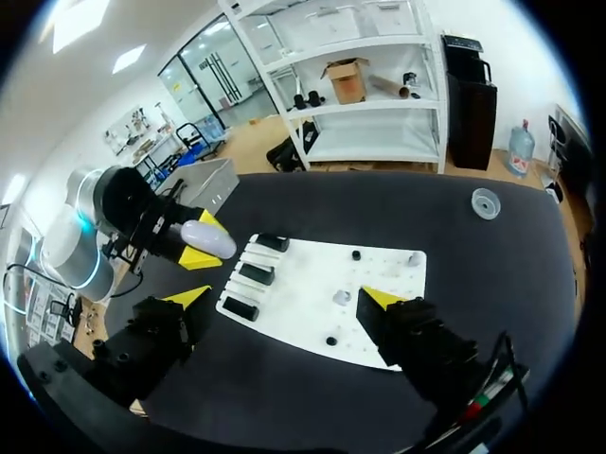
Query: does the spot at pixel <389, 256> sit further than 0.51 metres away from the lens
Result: No
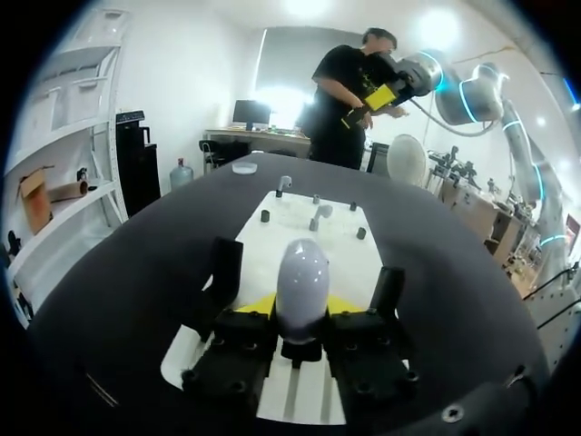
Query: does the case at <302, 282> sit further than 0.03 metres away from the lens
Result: Yes
